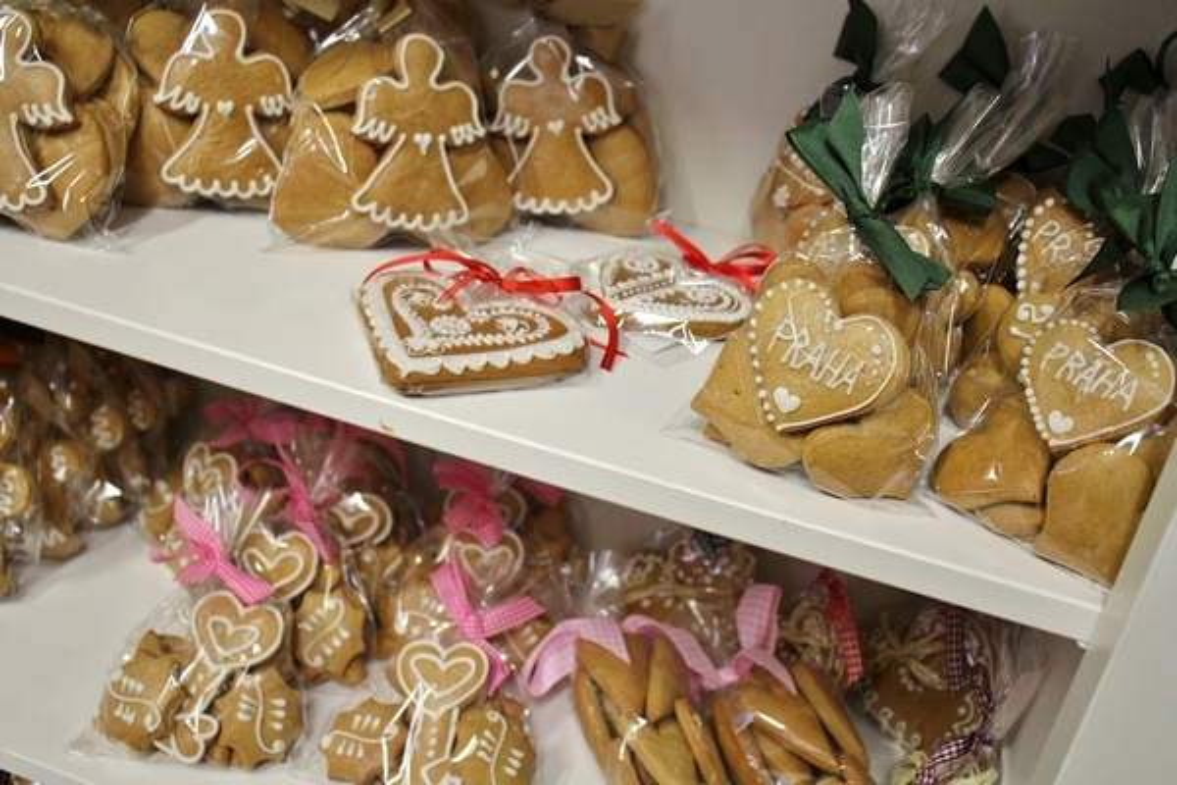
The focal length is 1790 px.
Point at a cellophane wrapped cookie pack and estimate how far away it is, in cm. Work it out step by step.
Location: (840, 332)
Edge pixels: (817, 485), (883, 89)
Apparent size = √((883 − 817)² + (485 − 89)²) = 401 px
True size ≈ 19.3 cm
Distance = focal length × true size / apparent size = 1790 × 19.3 / 401 = 86.2 cm
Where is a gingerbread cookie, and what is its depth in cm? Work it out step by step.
Location: (463, 338)
Edge pixels: (365, 320), (587, 358)
Apparent size = √((587 − 365)² + (358 − 320)²) = 225 px
True size ≈ 11.6 cm
Distance = focal length × true size / apparent size = 1790 × 11.6 / 225 = 92.3 cm
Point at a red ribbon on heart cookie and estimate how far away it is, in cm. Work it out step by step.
Location: (511, 285)
Edge pixels: (377, 265), (616, 320)
Apparent size = √((616 − 377)² + (320 − 265)²) = 245 px
True size ≈ 13.5 cm
Distance = focal length × true size / apparent size = 1790 × 13.5 / 245 = 98.6 cm
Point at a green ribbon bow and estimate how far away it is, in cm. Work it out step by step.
Location: (848, 187)
Edge pixels: (815, 120), (922, 291)
Apparent size = √((922 − 815)² + (291 − 120)²) = 202 px
True size ≈ 9.7 cm
Distance = focal length × true size / apparent size = 1790 × 9.7 / 202 = 86.0 cm
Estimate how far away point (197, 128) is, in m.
1.014
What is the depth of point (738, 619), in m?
1.075
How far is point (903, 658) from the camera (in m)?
1.063
